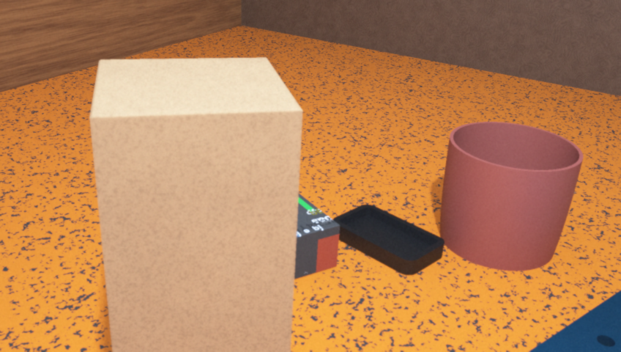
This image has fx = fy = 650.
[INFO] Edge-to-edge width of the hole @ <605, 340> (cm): 1.1
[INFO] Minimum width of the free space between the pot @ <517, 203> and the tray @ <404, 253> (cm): 0.9
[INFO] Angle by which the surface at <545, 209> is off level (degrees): 88
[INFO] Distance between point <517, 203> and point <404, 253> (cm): 9.4
